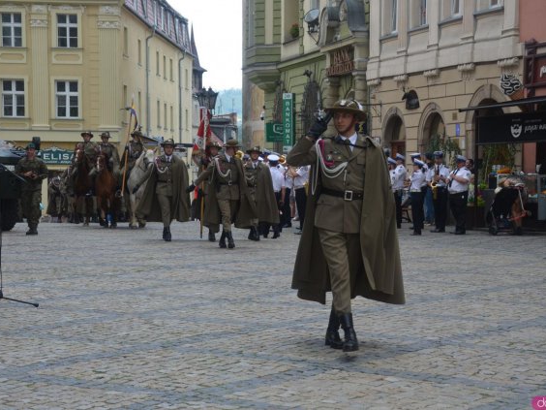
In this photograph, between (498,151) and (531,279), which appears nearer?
(531,279)

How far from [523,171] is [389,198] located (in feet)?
60.4

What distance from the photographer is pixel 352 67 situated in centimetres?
3685

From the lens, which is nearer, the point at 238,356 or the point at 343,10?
the point at 238,356

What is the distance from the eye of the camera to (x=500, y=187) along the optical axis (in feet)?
80.9

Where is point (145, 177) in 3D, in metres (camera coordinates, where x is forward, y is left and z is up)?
(24.78, 2.64, 0.56)

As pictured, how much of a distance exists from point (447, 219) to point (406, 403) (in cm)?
2314

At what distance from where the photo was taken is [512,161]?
26770 millimetres

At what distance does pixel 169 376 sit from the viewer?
303 inches

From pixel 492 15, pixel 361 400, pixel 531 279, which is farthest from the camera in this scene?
pixel 492 15

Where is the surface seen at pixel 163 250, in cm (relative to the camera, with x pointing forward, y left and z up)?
(1948, 179, -74)

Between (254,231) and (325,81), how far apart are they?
17795mm

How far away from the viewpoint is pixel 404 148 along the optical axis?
114 feet

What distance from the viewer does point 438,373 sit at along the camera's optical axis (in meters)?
7.84

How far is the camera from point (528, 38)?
89.3 ft

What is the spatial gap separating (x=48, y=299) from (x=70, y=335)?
2660 millimetres

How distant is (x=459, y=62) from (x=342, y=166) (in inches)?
859

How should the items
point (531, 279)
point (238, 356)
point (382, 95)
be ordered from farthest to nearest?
point (382, 95) → point (531, 279) → point (238, 356)

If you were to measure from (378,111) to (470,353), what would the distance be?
27397mm

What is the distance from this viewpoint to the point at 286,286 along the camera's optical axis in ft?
43.7

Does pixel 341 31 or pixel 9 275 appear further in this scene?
pixel 341 31

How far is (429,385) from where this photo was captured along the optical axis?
294 inches

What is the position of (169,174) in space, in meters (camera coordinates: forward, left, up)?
(23.14, 2.00, 0.58)
